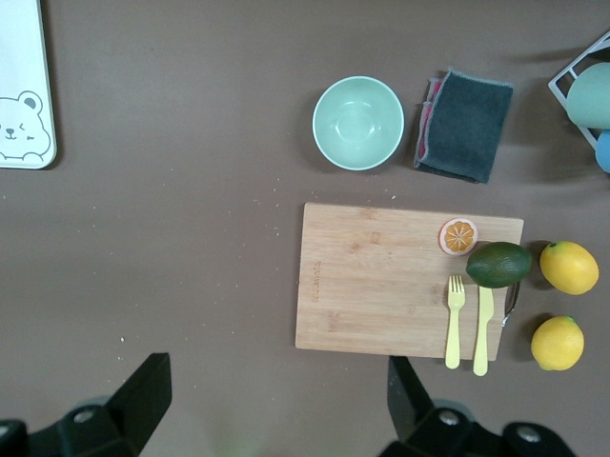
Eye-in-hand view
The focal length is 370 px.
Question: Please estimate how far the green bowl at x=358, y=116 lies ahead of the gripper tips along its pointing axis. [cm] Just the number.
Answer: 37.6

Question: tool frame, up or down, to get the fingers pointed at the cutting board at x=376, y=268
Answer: down

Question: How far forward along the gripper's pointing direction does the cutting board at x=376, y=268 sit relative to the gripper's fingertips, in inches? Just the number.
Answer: 15.7

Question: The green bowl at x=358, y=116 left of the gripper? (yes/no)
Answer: no

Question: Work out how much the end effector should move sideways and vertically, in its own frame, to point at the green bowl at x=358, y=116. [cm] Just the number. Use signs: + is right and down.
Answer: 8.7, -17.7

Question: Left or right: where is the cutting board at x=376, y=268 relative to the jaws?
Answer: right

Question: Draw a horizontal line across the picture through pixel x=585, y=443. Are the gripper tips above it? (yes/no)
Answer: yes

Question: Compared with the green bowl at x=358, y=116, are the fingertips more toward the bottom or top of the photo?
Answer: bottom

